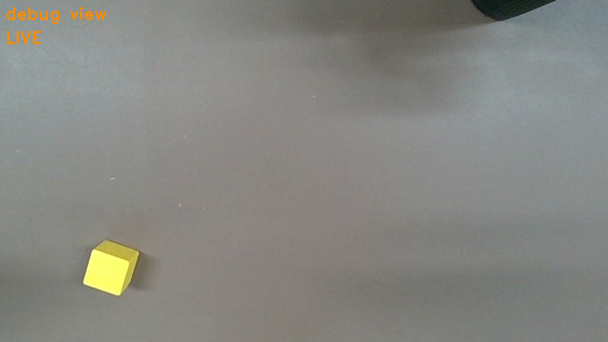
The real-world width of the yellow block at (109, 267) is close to 5.8cm.
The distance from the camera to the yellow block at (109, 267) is 55.4cm.
